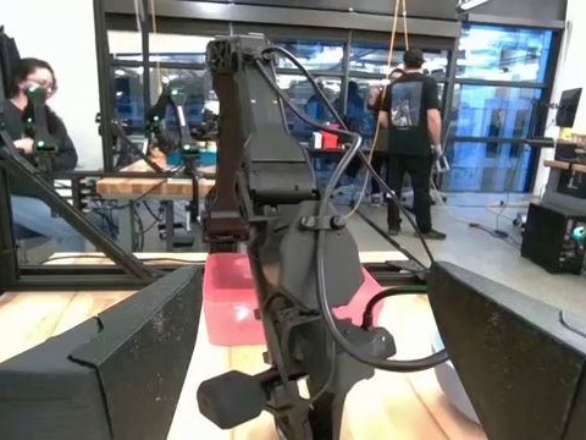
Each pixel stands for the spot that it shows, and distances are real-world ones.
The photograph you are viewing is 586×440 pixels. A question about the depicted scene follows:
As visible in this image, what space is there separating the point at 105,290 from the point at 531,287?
3.023 metres

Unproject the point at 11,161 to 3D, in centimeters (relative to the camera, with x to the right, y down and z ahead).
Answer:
(-43.1, -8.9, 59.6)

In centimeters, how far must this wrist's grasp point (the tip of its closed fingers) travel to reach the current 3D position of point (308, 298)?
16.5

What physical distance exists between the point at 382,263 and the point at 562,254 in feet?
9.840

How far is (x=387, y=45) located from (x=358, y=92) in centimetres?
60.9

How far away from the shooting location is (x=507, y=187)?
5.275 meters

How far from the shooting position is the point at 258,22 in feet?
13.879

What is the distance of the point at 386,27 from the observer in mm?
4408

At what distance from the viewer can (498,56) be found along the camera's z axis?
4.889 m

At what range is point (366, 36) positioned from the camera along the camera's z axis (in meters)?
4.464

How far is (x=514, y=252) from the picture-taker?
3644 mm

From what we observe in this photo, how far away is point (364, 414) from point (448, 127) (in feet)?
17.101

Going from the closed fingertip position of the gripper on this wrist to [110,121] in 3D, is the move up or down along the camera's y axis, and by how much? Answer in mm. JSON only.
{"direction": "up", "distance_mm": 541}

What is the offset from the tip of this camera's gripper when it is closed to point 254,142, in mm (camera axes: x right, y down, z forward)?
(-45, -90, 260)

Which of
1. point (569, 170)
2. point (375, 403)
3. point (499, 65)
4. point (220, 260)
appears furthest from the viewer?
point (499, 65)

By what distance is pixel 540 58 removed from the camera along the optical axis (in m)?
4.913

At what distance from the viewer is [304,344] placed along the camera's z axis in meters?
0.311

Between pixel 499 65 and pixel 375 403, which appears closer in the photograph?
pixel 375 403

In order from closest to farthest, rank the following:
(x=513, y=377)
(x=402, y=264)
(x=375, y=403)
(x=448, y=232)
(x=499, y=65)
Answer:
(x=513, y=377) < (x=375, y=403) < (x=402, y=264) < (x=448, y=232) < (x=499, y=65)

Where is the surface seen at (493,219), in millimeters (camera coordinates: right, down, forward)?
(2315, -8, 4589)

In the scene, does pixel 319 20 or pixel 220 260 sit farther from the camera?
pixel 319 20

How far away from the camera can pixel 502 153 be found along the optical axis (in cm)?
518.0

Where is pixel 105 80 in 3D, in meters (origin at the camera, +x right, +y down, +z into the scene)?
(-1.078, -0.805, 2.252)

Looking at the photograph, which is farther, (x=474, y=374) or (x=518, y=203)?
(x=518, y=203)

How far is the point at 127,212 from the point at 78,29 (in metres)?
1.927

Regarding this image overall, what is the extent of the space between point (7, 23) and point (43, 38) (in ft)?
0.857

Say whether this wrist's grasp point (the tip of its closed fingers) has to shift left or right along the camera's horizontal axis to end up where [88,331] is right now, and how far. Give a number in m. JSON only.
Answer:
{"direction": "left", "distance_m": 0.045}
